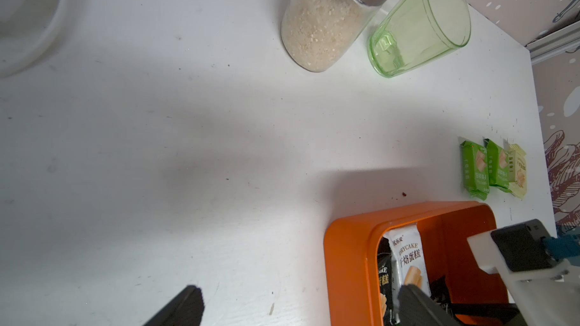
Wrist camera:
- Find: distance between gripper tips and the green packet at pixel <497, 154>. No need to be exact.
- 42 cm.
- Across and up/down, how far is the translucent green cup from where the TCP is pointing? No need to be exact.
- Right by 11 cm; up by 11 cm.
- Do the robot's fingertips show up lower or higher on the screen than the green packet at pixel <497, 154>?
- Lower.
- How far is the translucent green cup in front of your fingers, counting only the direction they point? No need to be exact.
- 16 cm.
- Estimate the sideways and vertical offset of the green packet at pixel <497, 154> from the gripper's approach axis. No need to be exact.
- Right by 32 cm; down by 5 cm.
